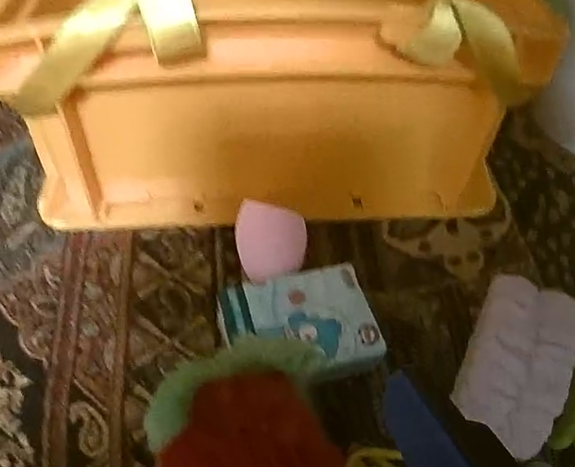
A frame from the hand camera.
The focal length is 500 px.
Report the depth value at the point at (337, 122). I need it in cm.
25.4

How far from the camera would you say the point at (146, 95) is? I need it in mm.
223

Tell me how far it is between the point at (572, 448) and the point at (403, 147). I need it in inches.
7.6

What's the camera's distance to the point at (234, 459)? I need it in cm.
16.3

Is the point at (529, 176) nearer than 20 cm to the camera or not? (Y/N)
N.

